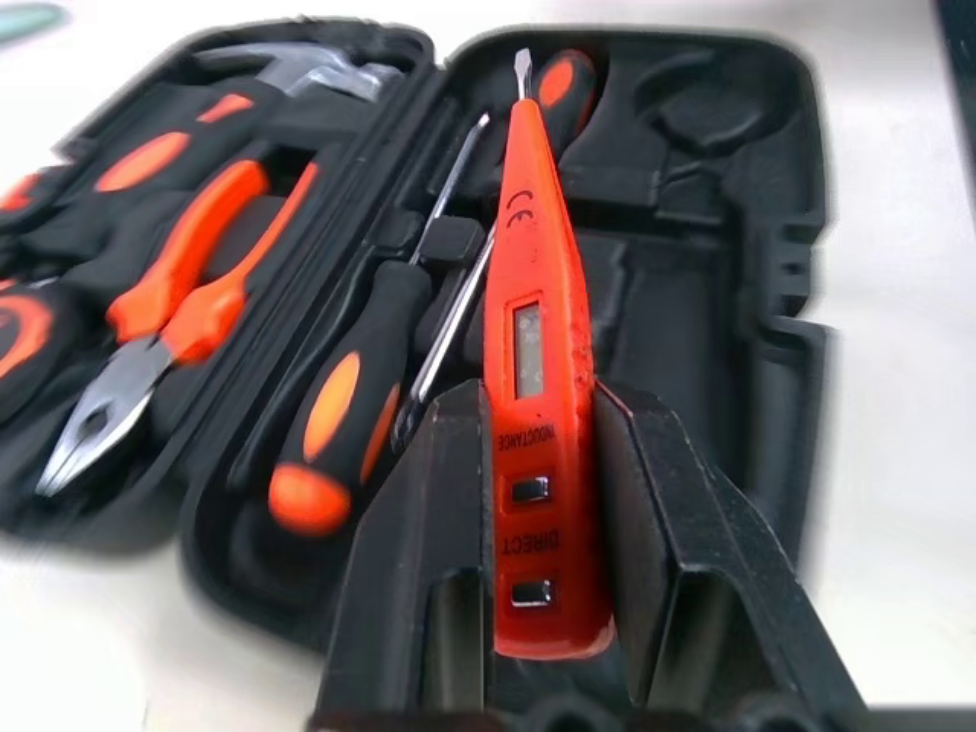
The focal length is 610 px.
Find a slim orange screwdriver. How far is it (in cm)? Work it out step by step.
Position in the image: (536, 349)
Edge pixels: (484, 356), (592, 352)
Size in pixels = √((592 − 484)² + (356 − 352)²) = 108 px
Physical size ≈ 1.8 cm
Distance = focal length × physical size ÷ size in pixels = 610 × 1.8 ÷ 108 = 10.2 cm
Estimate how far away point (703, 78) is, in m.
0.23
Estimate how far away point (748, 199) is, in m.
0.18
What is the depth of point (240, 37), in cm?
28.3
